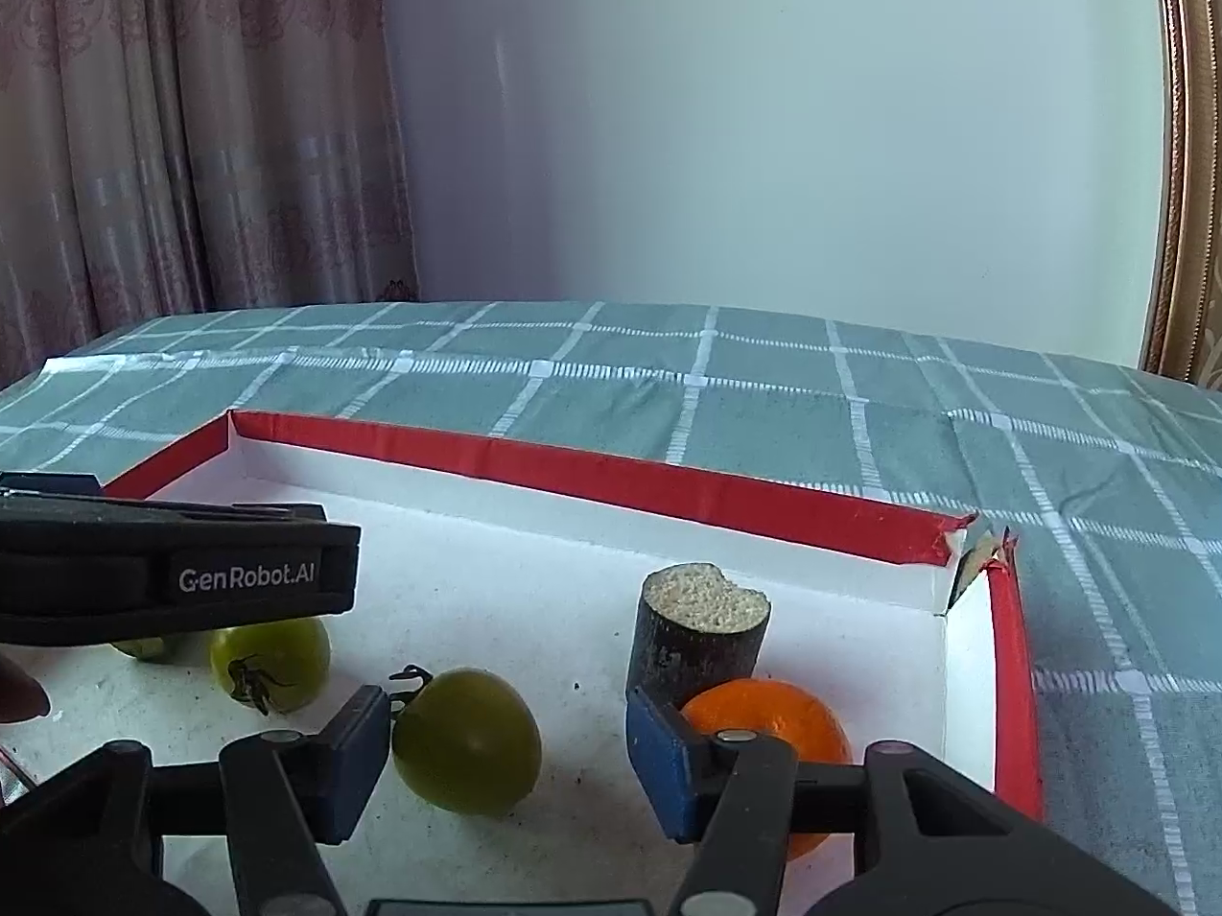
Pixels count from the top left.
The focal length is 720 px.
[request] ok so the dark sugarcane stub and the red-rimmed white tray, which one is further away from the camera in this shot
a. the red-rimmed white tray
b. the dark sugarcane stub
[reply] a.
[request] Not the length, the width: how wide is the green tomato near 466,745?
a. 3.5 centimetres
b. 6.7 centimetres
c. 12.9 centimetres
d. 24.9 centimetres
[reply] a.
[request] Checking: how far is the green tomato near 466,745 from my camera right now?
a. 15.8 centimetres
b. 34.0 centimetres
[reply] a.
